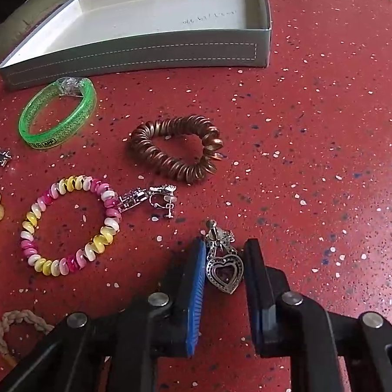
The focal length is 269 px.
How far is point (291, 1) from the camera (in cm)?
29.4
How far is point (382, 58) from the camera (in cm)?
21.8
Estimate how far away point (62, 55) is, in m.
0.193
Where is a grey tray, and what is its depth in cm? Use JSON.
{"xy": [142, 55], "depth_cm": 19.9}
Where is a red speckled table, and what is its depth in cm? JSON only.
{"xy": [382, 145], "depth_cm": 16.1}
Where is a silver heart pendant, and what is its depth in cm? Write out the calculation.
Position in the image: (225, 270)
Opposite edges: (219, 226), (228, 293)
Span in the image = √((228 - 219)² + (293 - 226)²) = 68 px
Physical span ≈ 3.3 cm
Depth = focal length · physical span / span in the image = 269 · 3.3 / 68 = 13.1 cm
